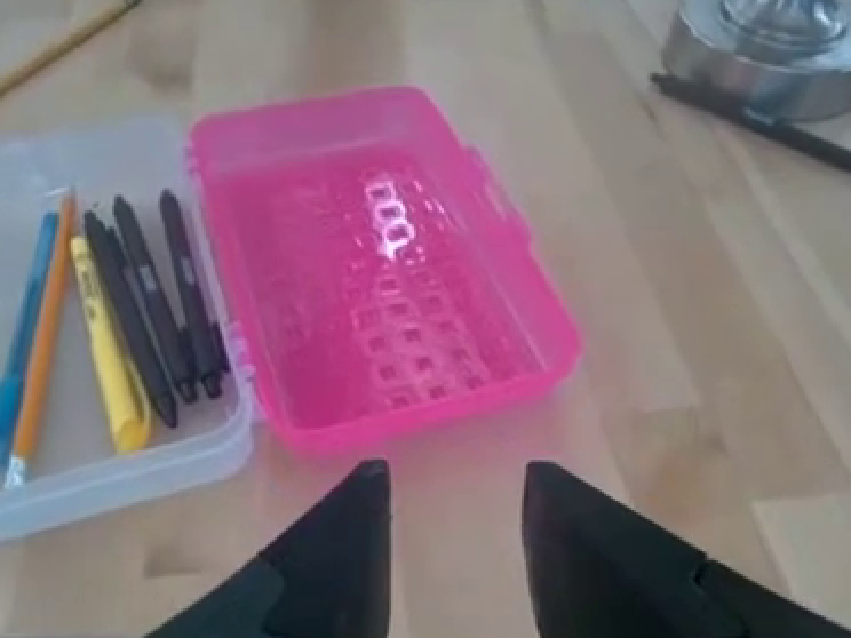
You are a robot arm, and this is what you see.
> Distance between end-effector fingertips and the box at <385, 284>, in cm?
About 25.8 cm.
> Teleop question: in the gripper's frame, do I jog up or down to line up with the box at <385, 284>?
Down.
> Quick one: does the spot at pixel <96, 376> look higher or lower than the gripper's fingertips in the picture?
Higher.
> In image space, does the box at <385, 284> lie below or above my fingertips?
Above.
